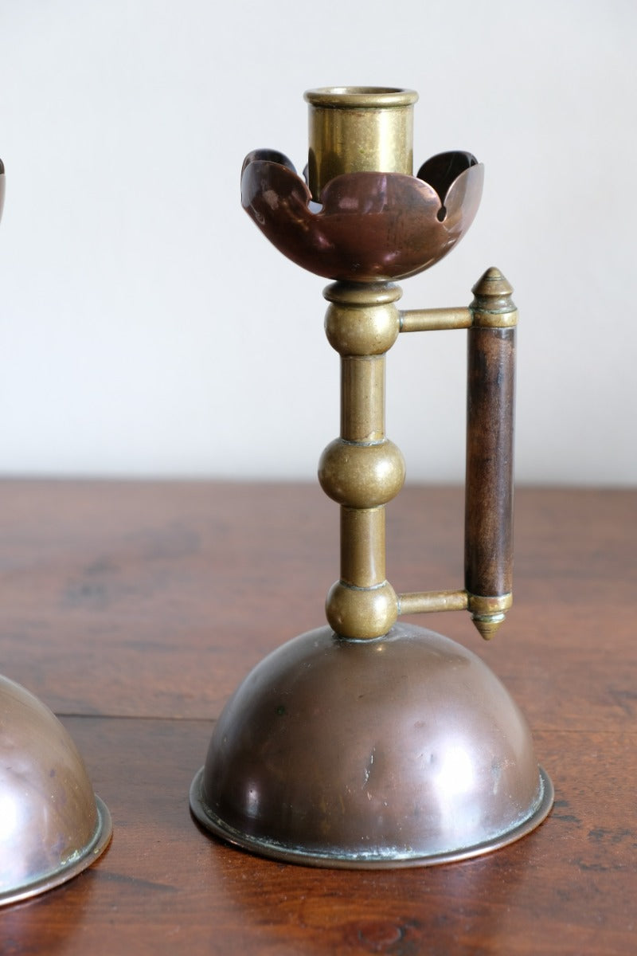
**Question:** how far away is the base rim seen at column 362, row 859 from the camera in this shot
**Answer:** Roughly 48.5 centimeters.

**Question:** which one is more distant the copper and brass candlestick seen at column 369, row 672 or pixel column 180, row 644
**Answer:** Pixel column 180, row 644.

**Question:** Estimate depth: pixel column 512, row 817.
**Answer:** Roughly 50.3 centimeters.

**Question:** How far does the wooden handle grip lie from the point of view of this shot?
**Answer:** Roughly 52.0 centimeters.

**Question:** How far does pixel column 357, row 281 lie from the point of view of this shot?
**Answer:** Roughly 49.3 centimeters.

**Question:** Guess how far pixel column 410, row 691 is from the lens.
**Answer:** Roughly 49.6 centimeters.

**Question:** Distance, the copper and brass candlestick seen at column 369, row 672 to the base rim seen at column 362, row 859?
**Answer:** Roughly 4.9 centimeters.

